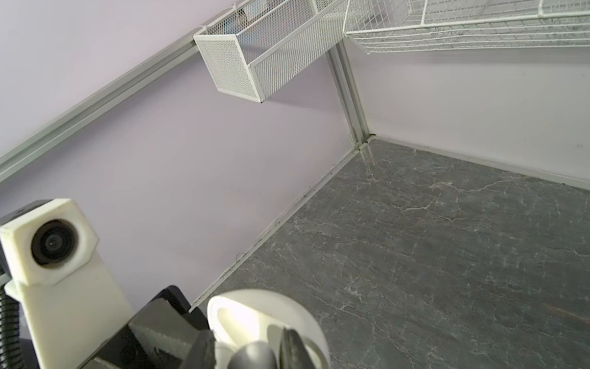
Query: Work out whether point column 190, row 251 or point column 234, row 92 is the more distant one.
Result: The more distant is point column 190, row 251.
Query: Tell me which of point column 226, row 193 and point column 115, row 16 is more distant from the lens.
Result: Point column 226, row 193 is further.
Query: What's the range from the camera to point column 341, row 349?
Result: It's about 48.1cm away.
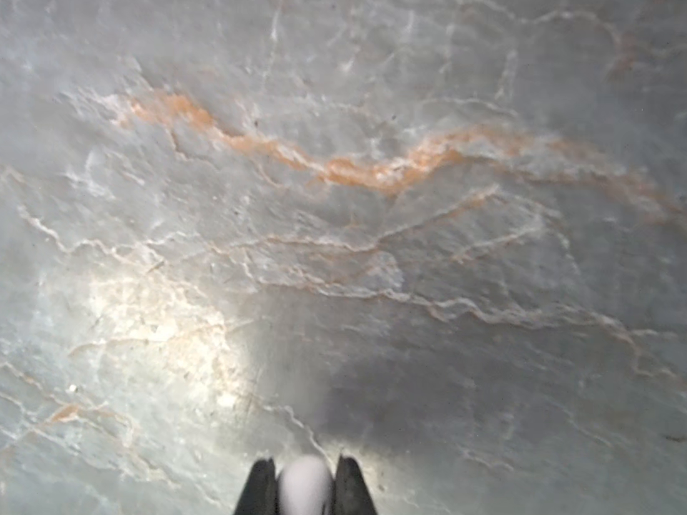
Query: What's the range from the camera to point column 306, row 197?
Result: It's about 10.7cm away.
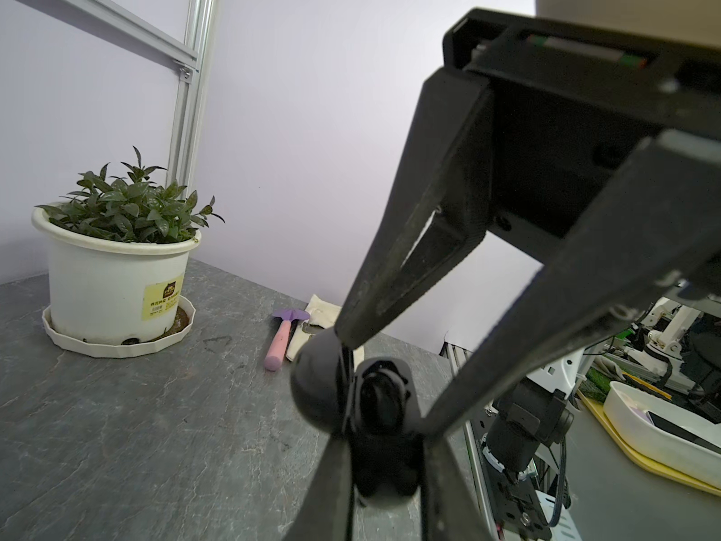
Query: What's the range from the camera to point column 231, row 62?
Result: It's about 67.0cm away.
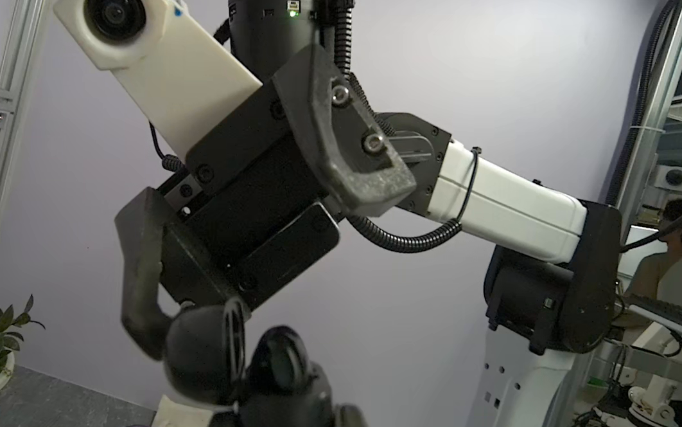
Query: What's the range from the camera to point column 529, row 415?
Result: It's about 42.5cm away.
